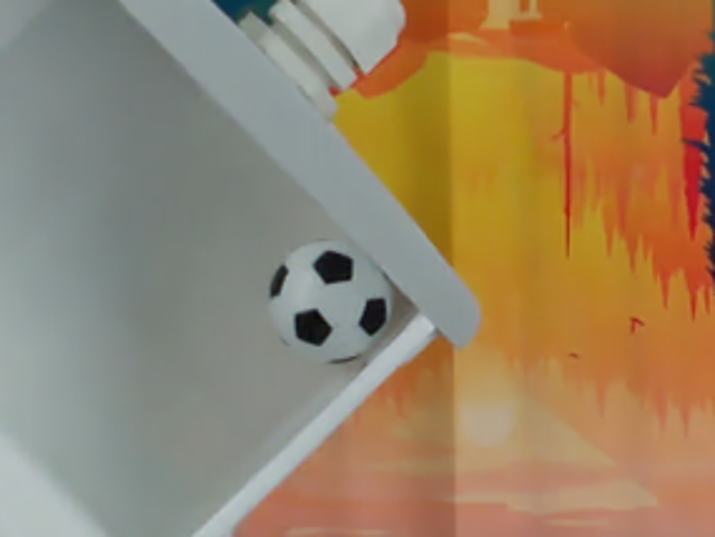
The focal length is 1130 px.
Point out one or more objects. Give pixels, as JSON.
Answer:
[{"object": "handle", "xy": [334, 16]}, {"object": "football", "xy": [332, 307]}]

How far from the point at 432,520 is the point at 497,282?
0.109m

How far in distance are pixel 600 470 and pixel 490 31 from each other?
0.198m

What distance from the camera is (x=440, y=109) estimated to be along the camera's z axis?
0.495 metres

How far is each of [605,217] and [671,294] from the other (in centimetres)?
4.4

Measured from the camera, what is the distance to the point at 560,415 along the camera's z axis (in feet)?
1.606

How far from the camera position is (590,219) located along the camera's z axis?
490 millimetres

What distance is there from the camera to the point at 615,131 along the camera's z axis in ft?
1.606

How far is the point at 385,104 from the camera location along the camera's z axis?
497 mm

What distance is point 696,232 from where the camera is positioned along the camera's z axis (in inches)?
19.16

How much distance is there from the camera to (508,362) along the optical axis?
0.491m

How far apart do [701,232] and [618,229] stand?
0.118 feet

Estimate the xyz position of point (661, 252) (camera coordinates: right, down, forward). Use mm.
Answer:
(133, -7, 488)

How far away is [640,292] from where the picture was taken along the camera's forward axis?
48.8cm

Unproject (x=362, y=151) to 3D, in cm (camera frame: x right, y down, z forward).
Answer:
(0.2, -5.1, 49.7)
